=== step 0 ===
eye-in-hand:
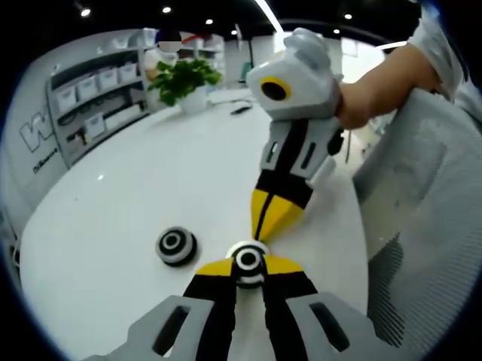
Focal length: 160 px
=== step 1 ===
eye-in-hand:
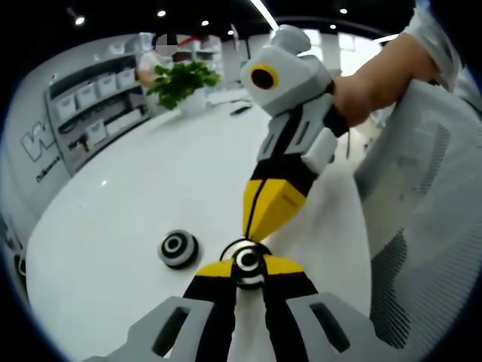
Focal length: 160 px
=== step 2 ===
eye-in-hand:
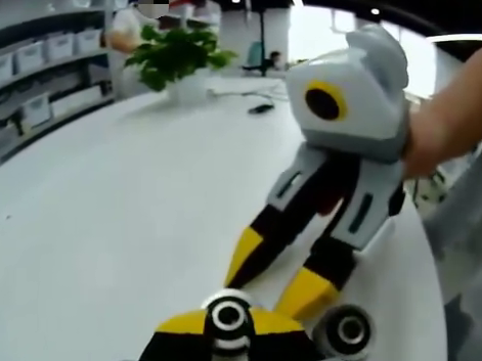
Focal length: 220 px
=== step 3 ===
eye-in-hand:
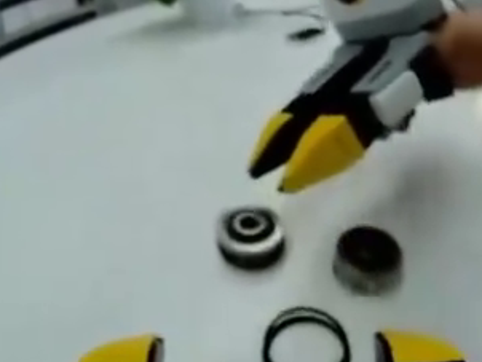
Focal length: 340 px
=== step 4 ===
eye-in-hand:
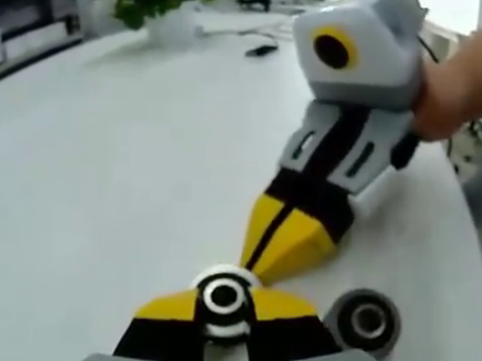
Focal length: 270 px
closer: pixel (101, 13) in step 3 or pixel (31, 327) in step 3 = pixel (31, 327) in step 3
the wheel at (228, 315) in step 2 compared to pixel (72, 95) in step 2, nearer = the wheel at (228, 315) in step 2
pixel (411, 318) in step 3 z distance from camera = 166 millimeters
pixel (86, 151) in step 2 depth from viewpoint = 410 millimeters
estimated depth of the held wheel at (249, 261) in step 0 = 122 millimeters
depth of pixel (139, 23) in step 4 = 588 millimeters
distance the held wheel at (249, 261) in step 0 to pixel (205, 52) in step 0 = 4539 millimeters
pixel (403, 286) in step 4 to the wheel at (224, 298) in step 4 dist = 114 millimeters
